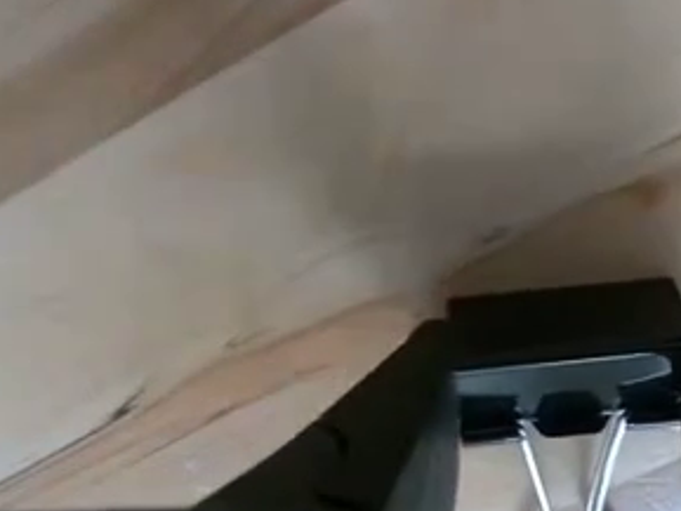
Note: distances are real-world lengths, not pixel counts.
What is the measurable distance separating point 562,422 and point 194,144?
0.062 metres

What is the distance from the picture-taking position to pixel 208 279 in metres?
0.113

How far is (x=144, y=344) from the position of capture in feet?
0.393

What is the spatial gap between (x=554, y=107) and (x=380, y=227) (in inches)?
1.12

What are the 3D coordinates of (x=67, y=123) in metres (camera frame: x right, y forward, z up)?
(-0.034, 0.105, 0.017)

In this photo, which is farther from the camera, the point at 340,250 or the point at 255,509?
the point at 340,250

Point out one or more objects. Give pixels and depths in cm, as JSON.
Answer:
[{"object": "binder clip", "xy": [566, 415], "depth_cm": 10.3}]

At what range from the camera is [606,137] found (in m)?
0.095

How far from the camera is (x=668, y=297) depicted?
0.326 ft

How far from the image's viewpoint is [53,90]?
10.3 cm

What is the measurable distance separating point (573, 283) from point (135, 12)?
0.217 ft

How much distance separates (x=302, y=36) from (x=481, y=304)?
0.043m

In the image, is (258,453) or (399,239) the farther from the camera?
(258,453)

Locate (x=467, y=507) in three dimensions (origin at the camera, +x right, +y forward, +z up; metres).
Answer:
(0.021, 0.127, -0.042)

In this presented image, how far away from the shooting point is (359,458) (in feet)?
0.225

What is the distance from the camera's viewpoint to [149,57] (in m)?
0.099

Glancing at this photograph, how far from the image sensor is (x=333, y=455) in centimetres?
6.9

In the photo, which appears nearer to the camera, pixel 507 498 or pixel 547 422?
pixel 547 422
